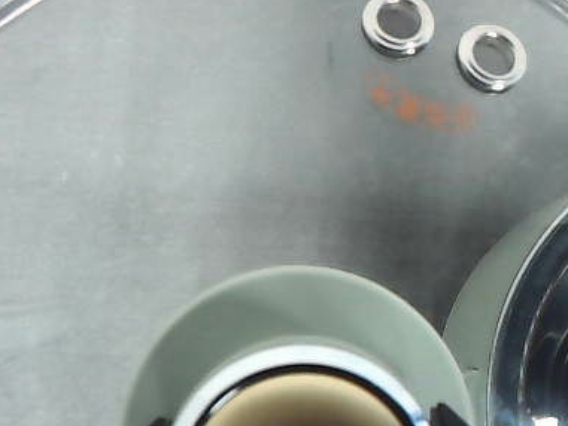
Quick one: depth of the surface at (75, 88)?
18.8 in.
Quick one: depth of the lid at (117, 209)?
17.9 in.
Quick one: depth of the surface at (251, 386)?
4.0 in.
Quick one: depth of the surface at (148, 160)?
18.1 in.
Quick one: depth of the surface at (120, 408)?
16.6 in.
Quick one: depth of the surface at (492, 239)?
16.7 in.
